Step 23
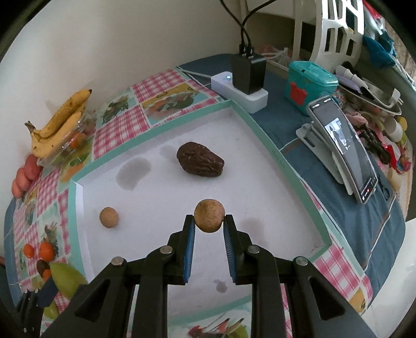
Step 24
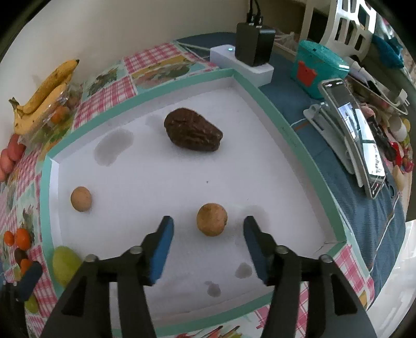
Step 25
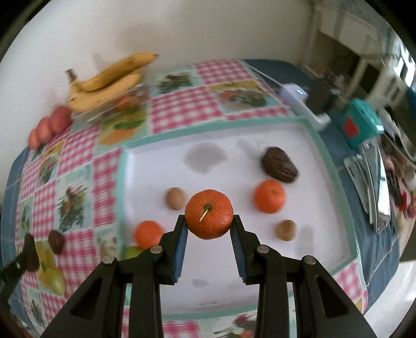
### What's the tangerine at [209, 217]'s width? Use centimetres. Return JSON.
{"result_cm": 3.3}

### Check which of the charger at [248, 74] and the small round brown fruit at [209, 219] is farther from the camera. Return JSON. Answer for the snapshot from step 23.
{"result": "charger"}

